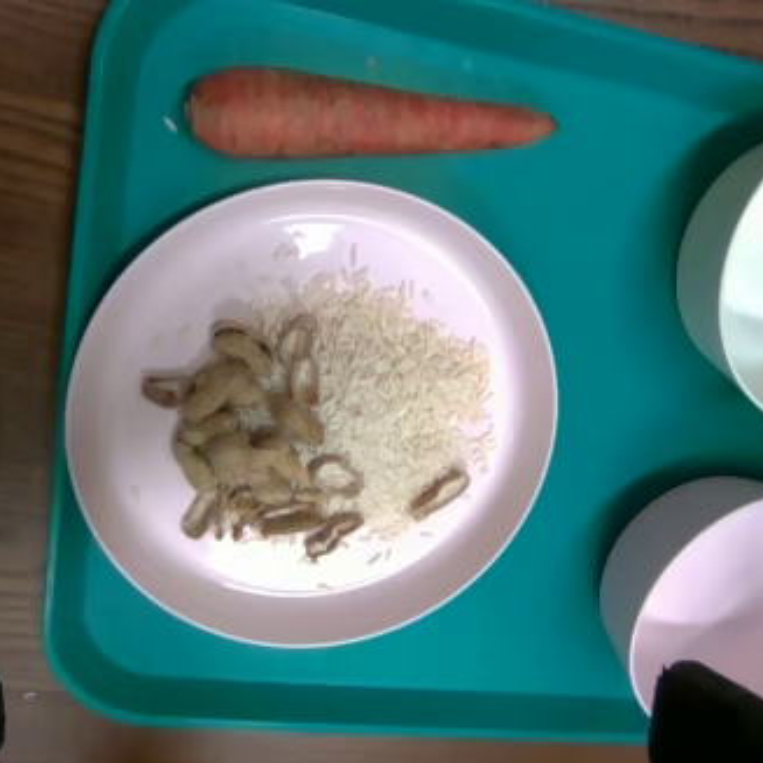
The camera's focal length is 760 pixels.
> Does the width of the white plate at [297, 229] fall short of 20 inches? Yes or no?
yes
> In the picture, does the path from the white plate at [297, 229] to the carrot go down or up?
up
